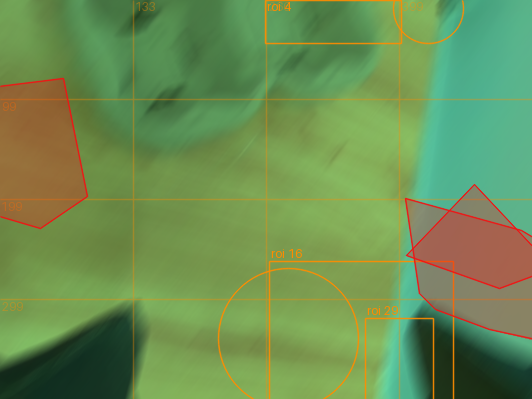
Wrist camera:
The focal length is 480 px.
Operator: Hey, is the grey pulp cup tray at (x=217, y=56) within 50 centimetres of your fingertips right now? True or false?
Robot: True
